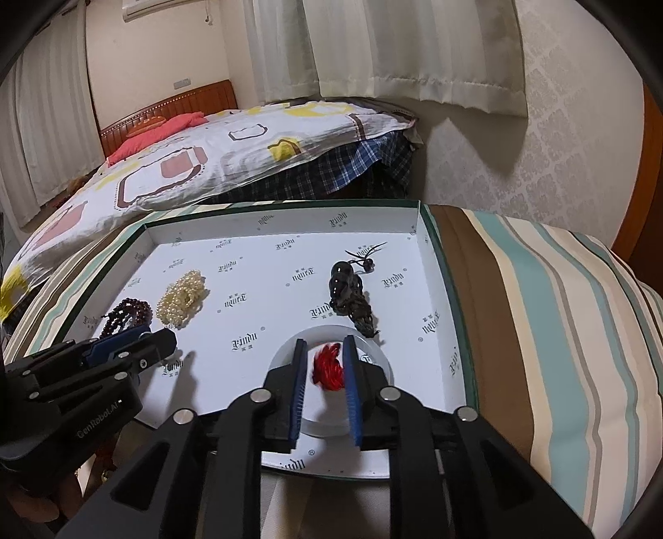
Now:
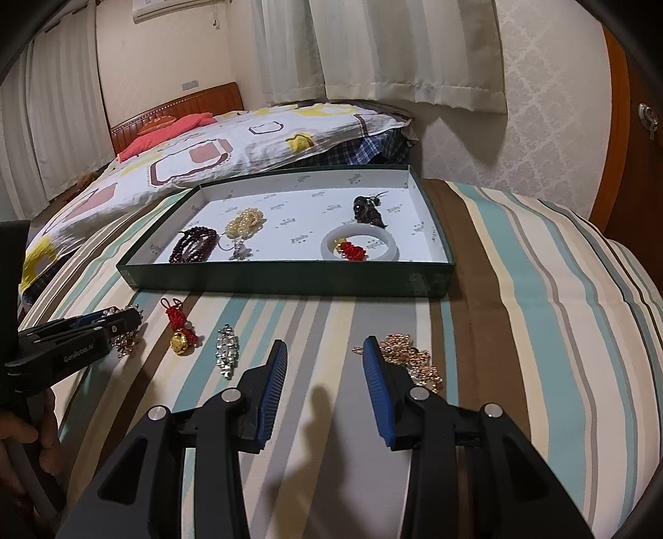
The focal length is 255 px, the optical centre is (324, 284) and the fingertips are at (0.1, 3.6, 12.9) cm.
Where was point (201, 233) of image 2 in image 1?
[133, 307]
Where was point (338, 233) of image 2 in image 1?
[304, 337]
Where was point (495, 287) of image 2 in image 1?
[529, 441]
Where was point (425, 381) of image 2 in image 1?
out of view
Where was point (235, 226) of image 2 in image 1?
[166, 306]
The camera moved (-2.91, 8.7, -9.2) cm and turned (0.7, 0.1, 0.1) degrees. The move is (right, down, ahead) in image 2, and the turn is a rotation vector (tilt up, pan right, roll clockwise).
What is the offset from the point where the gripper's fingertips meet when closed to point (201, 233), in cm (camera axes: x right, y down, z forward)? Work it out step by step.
Same point in image 1: (133, 307)
Lens distortion: too large to triangulate
Depth ≈ 27.5 cm
Right of the camera ≈ -14.7 cm
Down from the camera ≈ -6.2 cm
From the fingertips = (right, down, depth) − fingertips = (-14.7, -6.2, 27.5) − (0.1, 3.6, 12.9) = (-14.8, -9.8, 14.6) cm
Between the fingers? no
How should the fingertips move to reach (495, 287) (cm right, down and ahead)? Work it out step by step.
Same point in image 1: (529, 441)
Lens distortion: too large to triangulate
Depth ≈ 18.0 cm
Right of the camera ≈ 14.5 cm
Down from the camera ≈ 0.2 cm
From the fingertips = (right, down, depth) − fingertips = (14.5, 0.2, 18.0) − (0.1, 3.6, 12.9) = (14.4, -3.4, 5.1) cm
Between the fingers? no
